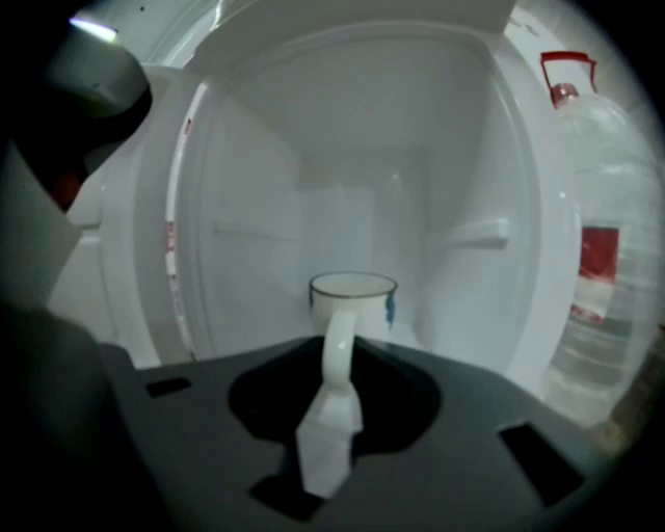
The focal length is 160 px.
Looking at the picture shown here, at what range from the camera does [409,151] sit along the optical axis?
0.582 ft

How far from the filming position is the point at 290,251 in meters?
0.23

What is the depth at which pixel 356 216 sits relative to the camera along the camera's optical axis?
0.21 metres

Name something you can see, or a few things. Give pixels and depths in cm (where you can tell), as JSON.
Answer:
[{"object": "large water bottle", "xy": [608, 261]}, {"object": "open white cabinet", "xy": [250, 209], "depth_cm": 16.2}, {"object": "white cup", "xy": [353, 296]}]

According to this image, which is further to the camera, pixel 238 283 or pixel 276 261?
pixel 276 261

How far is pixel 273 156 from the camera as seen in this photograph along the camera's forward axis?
18.1 centimetres

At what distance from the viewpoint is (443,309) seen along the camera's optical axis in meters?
0.17

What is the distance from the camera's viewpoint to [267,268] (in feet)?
0.63

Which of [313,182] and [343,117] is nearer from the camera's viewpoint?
[343,117]

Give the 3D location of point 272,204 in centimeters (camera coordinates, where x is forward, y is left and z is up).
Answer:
(19.2, 8.2, 7.8)

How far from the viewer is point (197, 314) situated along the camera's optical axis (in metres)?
0.11

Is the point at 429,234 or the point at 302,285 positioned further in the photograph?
the point at 302,285

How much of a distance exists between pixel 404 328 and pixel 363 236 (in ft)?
0.48

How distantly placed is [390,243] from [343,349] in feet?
0.51

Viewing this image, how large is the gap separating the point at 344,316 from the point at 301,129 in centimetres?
23.4

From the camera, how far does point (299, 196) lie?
0.769ft

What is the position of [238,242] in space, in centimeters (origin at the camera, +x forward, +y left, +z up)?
(15.1, 10.3, 2.2)

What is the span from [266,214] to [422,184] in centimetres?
20.8
